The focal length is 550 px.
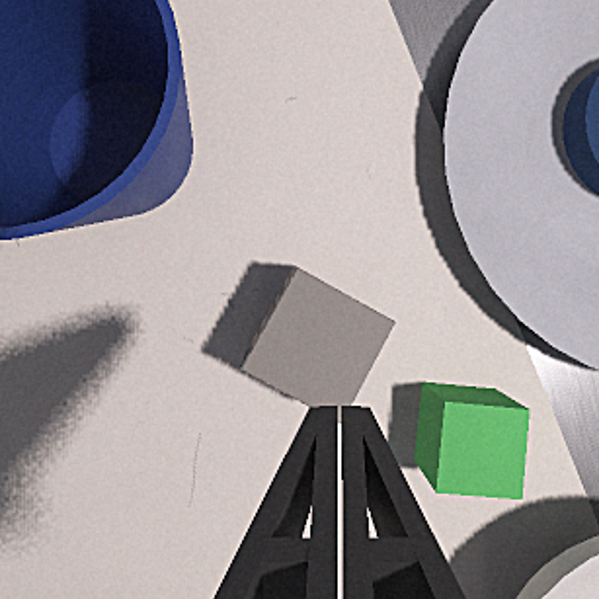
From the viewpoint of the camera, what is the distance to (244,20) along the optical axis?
9.08 inches

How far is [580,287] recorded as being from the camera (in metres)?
0.24

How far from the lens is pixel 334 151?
0.777ft

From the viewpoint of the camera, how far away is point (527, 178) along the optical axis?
237 millimetres

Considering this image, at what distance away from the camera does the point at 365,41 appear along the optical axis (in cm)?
23.3

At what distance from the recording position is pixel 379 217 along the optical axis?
240 millimetres

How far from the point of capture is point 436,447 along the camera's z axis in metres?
0.22

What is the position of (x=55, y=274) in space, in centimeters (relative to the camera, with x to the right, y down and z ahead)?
(-10.2, -1.2, 23.7)

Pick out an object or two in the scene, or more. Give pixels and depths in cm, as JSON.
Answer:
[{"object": "block", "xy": [317, 342], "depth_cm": 20.1}]

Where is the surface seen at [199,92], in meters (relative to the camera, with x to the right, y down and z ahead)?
(-0.044, -0.091, 0.233)

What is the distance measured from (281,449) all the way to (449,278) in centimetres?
10.5

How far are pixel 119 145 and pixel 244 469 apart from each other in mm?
147

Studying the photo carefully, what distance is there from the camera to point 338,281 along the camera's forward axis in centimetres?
24.1
